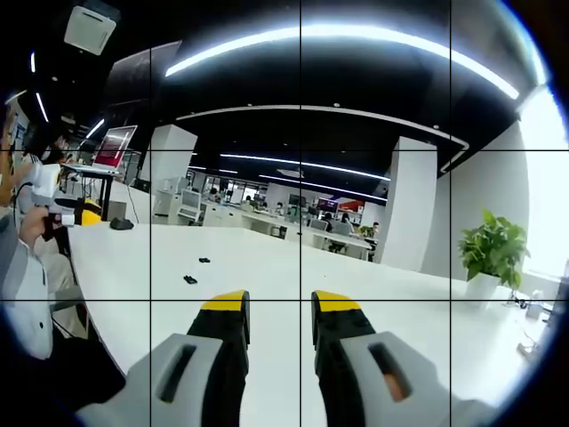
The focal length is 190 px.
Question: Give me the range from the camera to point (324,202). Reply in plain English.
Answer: The camera's distance to point (324,202) comes out to 5.05 m.

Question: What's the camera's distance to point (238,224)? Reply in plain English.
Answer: The camera is separated from point (238,224) by 3.09 m.

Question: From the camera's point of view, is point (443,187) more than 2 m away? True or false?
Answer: True

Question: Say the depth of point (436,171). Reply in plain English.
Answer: The range from the camera to point (436,171) is 2.72 m.

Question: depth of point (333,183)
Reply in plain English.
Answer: The image puts point (333,183) at a depth of 5.10 m.

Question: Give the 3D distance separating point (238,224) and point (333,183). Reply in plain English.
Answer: The segment joining point (238,224) and point (333,183) has a length of 3.12 m.

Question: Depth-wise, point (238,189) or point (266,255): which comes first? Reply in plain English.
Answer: Checking point (238,189) against point (266,255), the one with less depth is point (266,255).

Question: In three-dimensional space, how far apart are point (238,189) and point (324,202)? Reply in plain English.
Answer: Point (238,189) and point (324,202) are 2.48 m apart.

